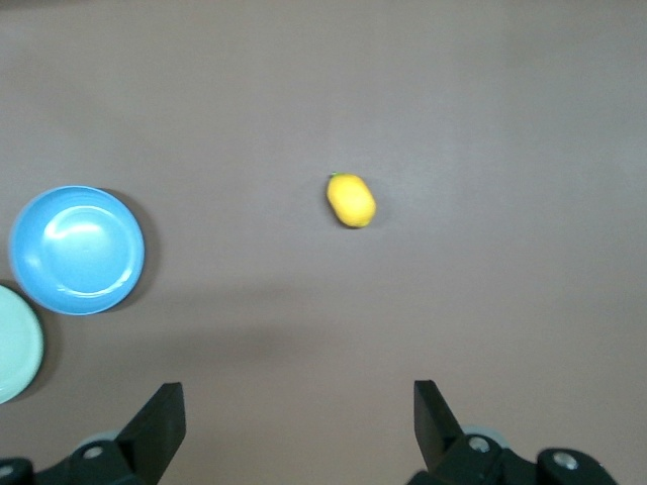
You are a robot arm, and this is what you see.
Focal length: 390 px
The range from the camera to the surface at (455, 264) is 25 inches.
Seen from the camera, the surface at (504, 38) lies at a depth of 24 inches.
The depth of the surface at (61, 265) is 24 inches.
